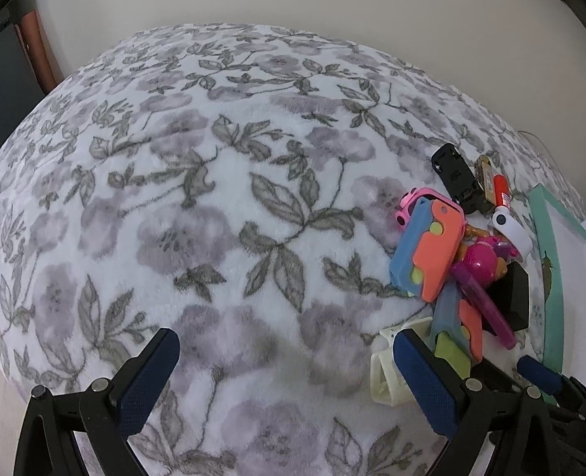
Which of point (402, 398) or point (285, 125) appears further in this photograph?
point (285, 125)

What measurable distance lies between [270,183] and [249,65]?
22.0cm

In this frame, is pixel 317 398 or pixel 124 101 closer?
pixel 317 398

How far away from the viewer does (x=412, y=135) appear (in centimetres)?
24.7

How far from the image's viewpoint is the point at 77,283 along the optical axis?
14.1 centimetres

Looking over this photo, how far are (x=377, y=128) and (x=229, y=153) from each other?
0.155m

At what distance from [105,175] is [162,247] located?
112 mm

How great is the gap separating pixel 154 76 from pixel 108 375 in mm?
369

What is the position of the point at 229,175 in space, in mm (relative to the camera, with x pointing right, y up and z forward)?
(-51, 51, 195)

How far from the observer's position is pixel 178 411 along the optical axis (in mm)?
116

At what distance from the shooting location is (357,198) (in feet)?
0.645

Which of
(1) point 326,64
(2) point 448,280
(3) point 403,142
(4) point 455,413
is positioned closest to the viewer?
(4) point 455,413

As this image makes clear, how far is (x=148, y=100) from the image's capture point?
242 mm

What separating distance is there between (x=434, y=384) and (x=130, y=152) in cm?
28.2

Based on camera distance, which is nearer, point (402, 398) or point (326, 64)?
point (402, 398)

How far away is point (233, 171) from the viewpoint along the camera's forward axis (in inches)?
7.75

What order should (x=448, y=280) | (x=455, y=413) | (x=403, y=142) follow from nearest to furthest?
1. (x=455, y=413)
2. (x=448, y=280)
3. (x=403, y=142)

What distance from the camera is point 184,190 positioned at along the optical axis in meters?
0.185

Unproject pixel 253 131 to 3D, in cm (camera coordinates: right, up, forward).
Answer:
(-3.6, 9.9, 21.9)

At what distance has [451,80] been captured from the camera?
1.166 ft

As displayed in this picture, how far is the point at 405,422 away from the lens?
0.407ft

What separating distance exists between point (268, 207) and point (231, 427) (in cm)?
15.2

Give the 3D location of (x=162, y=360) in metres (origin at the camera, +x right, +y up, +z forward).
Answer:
(-0.053, -0.049, 0.084)
